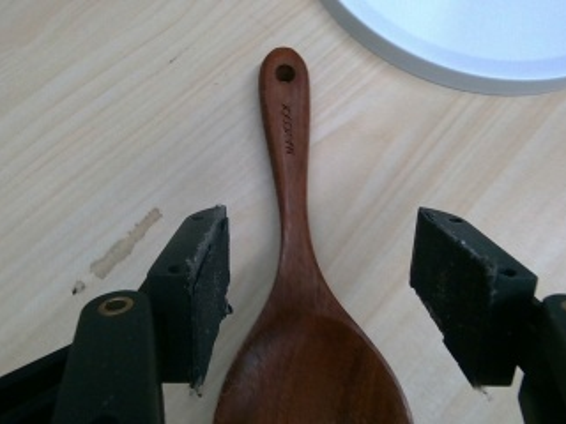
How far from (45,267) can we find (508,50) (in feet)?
0.786

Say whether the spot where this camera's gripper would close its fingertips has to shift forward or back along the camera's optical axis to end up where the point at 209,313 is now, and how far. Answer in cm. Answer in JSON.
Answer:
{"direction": "back", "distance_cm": 2.8}

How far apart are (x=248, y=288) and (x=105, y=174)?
0.279 feet

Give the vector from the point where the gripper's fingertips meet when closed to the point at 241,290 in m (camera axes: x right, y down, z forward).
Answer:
(-0.030, 0.027, 0.052)

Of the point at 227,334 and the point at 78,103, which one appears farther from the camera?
the point at 78,103

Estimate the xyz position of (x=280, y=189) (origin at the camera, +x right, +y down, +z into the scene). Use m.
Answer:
(-0.001, -0.010, 0.168)

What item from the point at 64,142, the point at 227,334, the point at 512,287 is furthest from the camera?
the point at 64,142

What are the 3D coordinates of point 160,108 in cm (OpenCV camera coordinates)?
(-6.0, -5.0, 18.6)

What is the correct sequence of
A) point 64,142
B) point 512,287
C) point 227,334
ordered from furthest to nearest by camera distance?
point 64,142 → point 227,334 → point 512,287

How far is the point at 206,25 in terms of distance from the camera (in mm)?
199

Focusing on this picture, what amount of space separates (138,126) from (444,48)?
15.4cm

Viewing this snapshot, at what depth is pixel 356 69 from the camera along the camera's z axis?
19.4cm

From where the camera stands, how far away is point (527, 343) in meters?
0.070

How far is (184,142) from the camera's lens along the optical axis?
0.182 meters

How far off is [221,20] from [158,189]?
0.319 feet

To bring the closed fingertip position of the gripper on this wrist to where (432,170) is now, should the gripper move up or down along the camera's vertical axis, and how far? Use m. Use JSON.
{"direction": "up", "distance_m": 0.026}

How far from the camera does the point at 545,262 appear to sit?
17.0 centimetres

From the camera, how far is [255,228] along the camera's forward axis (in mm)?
172

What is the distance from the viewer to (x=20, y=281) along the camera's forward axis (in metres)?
0.164

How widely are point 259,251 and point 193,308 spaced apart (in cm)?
9.6

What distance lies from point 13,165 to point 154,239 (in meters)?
0.077

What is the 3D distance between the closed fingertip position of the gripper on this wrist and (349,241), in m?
0.061

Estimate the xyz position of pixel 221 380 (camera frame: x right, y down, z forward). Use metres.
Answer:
(-0.025, 0.069, 0.155)

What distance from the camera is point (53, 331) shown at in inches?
6.25

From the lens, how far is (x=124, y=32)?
7.77 inches

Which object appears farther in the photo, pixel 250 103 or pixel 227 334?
pixel 250 103

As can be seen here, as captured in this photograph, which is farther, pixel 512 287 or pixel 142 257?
pixel 142 257
